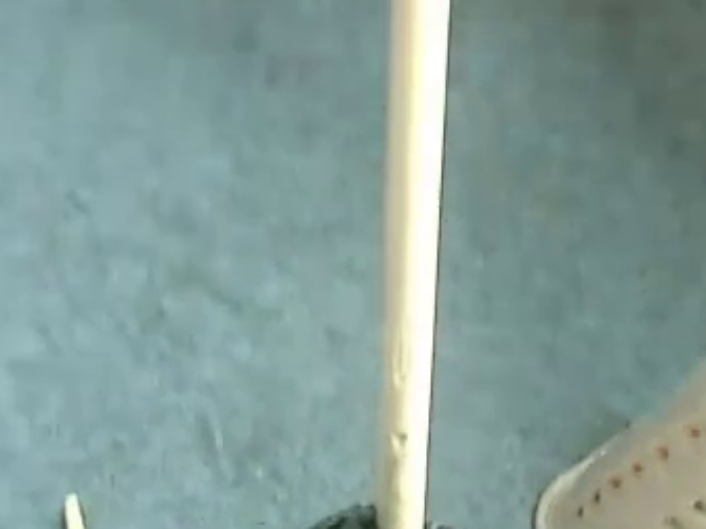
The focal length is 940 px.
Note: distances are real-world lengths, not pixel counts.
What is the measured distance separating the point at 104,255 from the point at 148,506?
0.086 metres

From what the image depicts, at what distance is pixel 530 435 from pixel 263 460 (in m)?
0.089

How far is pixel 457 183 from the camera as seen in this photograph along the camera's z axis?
353 millimetres

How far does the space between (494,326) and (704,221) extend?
100 millimetres

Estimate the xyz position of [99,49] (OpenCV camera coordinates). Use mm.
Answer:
(-90, -76, 362)

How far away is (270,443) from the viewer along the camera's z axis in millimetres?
300

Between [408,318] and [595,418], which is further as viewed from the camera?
[595,418]

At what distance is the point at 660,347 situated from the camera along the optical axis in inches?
13.06

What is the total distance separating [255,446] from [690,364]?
0.157m

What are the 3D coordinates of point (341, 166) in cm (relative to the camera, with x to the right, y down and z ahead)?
(-0.4, -3.5, 35.1)

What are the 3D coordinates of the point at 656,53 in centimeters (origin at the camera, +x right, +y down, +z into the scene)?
(12.6, -8.8, 39.3)

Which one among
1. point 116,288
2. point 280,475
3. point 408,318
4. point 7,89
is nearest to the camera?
point 408,318

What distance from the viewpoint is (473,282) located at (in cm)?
33.5

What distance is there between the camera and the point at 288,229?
33.7 centimetres

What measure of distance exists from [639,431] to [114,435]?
0.527 ft

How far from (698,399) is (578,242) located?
0.532ft

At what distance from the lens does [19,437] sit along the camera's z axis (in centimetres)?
29.3

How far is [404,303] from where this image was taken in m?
0.108

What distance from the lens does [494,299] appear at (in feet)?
1.093

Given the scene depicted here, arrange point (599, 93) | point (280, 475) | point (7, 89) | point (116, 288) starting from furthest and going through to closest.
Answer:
point (599, 93) > point (7, 89) > point (116, 288) > point (280, 475)

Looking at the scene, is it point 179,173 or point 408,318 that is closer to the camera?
point 408,318

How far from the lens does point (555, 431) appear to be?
1.024 feet

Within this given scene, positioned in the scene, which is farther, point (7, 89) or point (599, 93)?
point (599, 93)
